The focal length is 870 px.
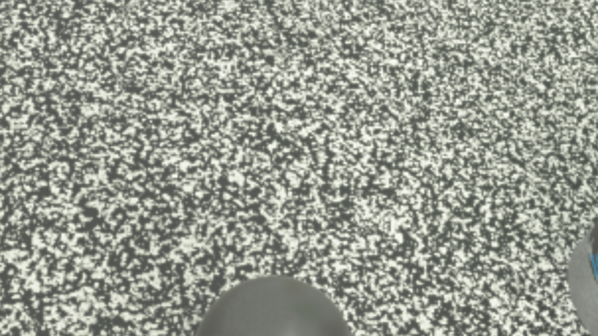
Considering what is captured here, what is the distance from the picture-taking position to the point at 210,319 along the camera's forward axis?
22.1cm

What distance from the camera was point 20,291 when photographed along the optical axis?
24.7 cm

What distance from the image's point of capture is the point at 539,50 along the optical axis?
38.1 centimetres

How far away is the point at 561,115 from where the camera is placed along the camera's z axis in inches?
14.01

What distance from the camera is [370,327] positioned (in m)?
0.269

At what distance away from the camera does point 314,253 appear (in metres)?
0.281

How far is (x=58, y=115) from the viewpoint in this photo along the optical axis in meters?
0.292
